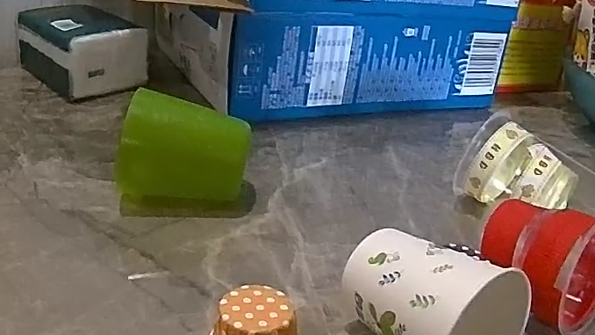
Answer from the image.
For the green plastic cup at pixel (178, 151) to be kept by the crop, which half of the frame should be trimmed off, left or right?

right

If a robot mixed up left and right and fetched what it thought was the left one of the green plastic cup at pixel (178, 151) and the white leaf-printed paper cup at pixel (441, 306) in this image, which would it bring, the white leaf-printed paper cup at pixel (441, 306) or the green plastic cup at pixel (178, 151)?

the white leaf-printed paper cup

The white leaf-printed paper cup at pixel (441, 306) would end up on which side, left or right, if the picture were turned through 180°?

left

